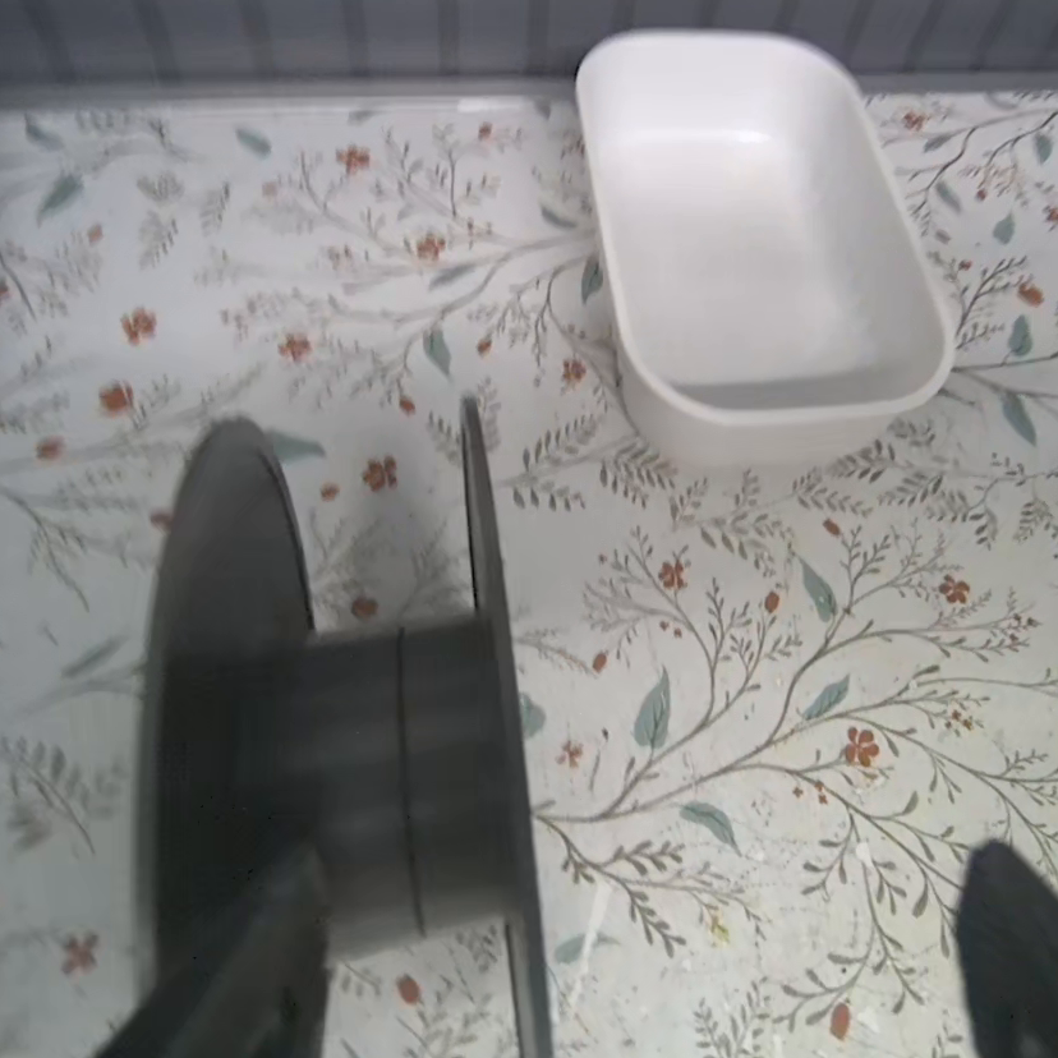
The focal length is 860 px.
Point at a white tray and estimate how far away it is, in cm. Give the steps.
Pixel: (782, 316)
Edge pixels: (604, 265), (907, 218)
Span in the image = √((907 - 604)² + (265 - 218)²) = 307 px
Actual span ≈ 16.5 cm
Distance from the camera = focal length × actual span / span in the image = 860 × 16.5 / 307 = 46.2 cm
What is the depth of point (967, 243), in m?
0.541
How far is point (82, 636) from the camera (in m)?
0.346
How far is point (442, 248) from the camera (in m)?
0.474
